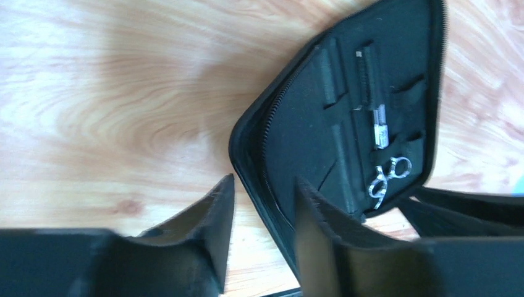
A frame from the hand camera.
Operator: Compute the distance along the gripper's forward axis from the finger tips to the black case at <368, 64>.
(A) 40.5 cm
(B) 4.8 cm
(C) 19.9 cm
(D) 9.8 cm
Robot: D
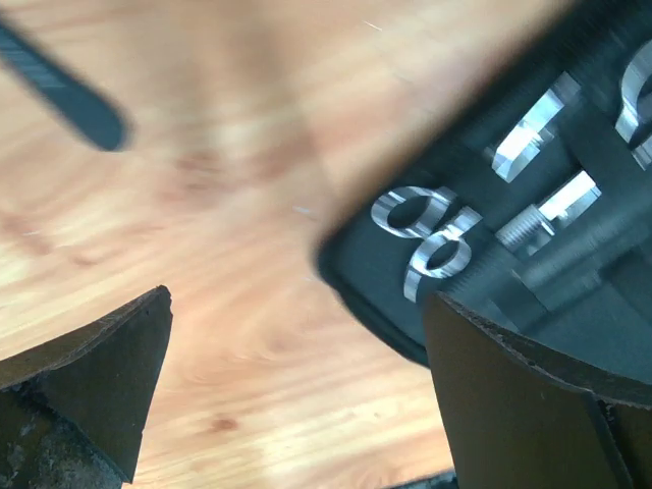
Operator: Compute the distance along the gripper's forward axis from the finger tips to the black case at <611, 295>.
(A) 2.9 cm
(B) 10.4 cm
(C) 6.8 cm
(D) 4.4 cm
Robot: D
